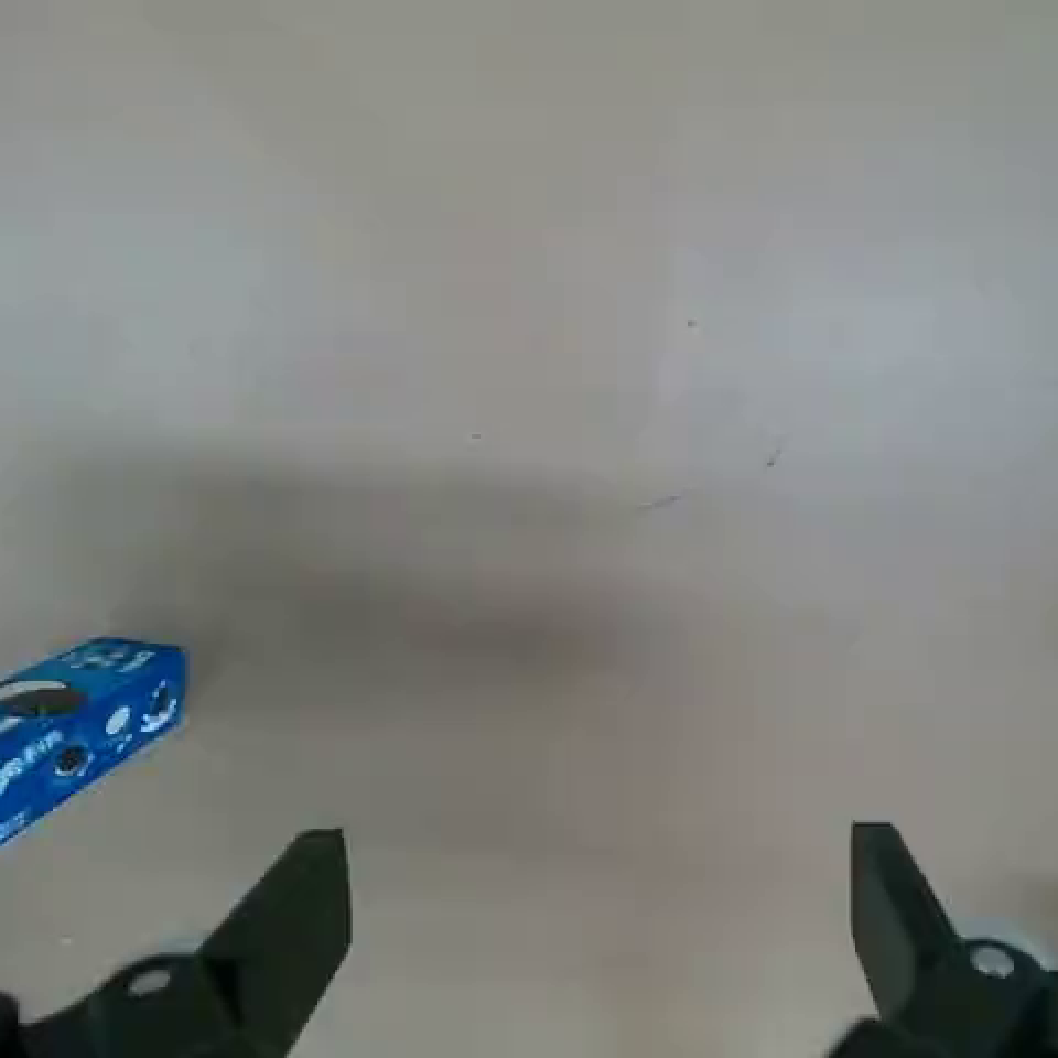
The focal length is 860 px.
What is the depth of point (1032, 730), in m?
0.566
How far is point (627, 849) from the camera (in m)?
0.593
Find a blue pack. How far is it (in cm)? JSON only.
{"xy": [42, 732], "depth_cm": 45.7}
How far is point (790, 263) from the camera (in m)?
0.527
